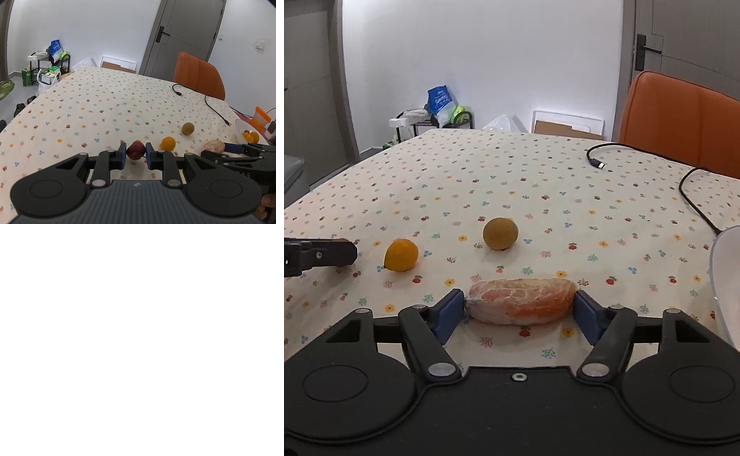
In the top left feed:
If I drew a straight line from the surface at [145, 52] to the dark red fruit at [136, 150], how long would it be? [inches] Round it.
Best guess: 63 in.
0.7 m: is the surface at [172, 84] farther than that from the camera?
no
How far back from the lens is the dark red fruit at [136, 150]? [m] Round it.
Roughly 0.14 m from the viewpoint.
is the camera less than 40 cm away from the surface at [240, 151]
yes
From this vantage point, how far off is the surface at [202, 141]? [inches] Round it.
10 in, roughly.
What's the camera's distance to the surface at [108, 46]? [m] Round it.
The camera is 1.46 m from the surface at [108, 46].
